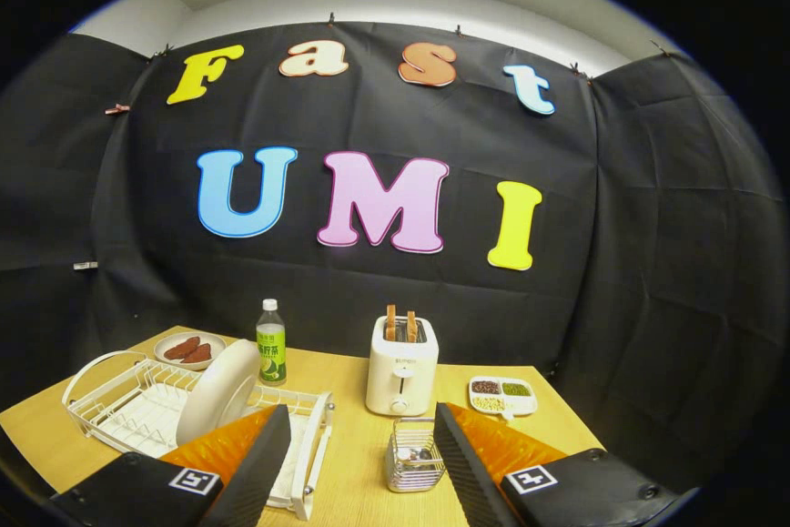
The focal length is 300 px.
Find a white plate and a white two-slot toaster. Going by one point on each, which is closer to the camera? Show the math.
White plate: at (172, 339), depth ≈ 69.8 cm
White two-slot toaster: at (402, 361), depth ≈ 48.5 cm
Compare the depths: 48.5 < 69.8
Answer: white two-slot toaster
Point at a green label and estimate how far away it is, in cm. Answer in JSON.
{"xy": [273, 343], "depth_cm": 57.3}
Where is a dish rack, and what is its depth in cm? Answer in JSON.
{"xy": [144, 407], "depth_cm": 40.4}
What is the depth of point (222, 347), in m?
0.715
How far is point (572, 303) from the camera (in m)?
0.875
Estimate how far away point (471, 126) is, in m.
0.781
